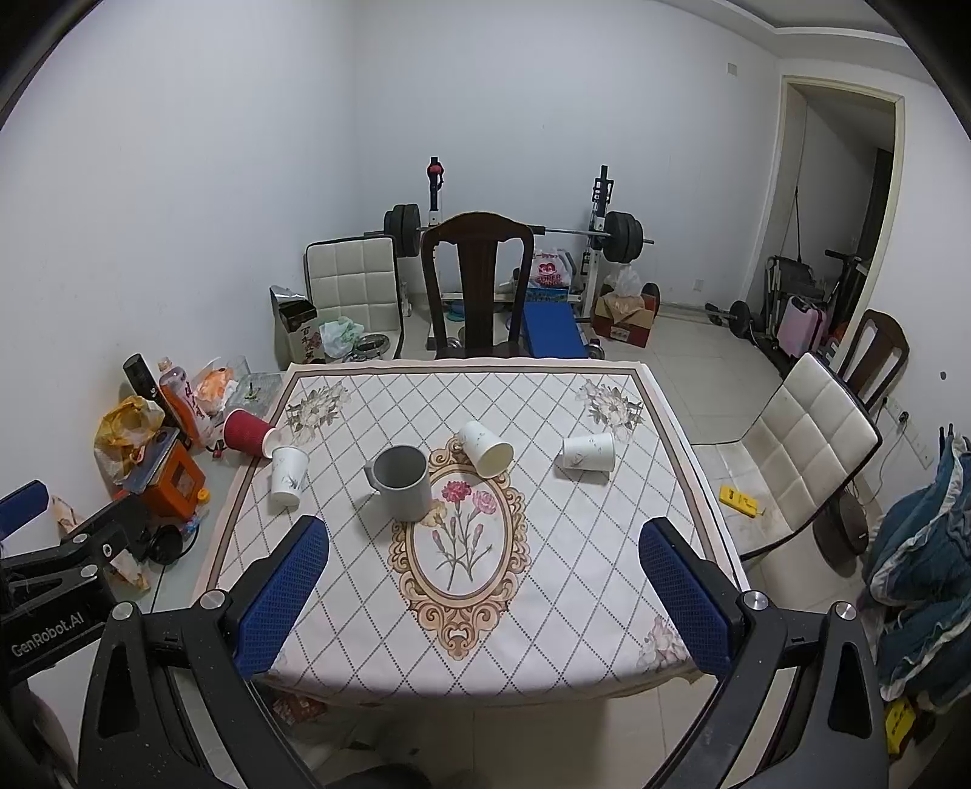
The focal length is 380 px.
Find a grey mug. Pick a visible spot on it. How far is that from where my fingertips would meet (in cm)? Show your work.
Where the fingertips would meet: at (484, 516), depth ≈ 12.9 cm
Grey mug: at (399, 472), depth ≈ 56.7 cm
Forward = object depth - fingertip depth = 56.7 - 12.9 = 43.8 cm
Right of the fingertips ≈ -12.8 cm
Down from the fingertips ≈ 5.6 cm
Distance = √(forward² + right² + down²) = √(43.8² + (-12.8)² + 5.6²) = 46.0 cm
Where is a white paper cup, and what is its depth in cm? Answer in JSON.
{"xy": [487, 450], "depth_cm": 60.1}
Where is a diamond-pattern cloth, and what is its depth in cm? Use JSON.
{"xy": [571, 633], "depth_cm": 44.0}
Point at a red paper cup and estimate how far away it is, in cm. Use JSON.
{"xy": [247, 434], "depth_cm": 61.9}
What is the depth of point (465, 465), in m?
0.664
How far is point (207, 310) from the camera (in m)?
0.802
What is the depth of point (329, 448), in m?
0.685
